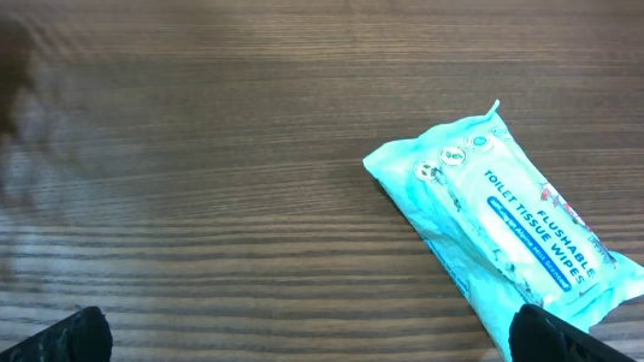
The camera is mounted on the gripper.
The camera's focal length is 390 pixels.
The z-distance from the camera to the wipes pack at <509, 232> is 17.8 cm.
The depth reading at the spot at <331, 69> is 27.4 cm.
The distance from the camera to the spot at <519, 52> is 30.0 cm.
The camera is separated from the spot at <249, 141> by 23.7 cm.
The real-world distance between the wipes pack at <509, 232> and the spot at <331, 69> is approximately 16.0 cm.
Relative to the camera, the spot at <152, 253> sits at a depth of 19.7 cm.
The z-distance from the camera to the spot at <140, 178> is 21.8 cm.
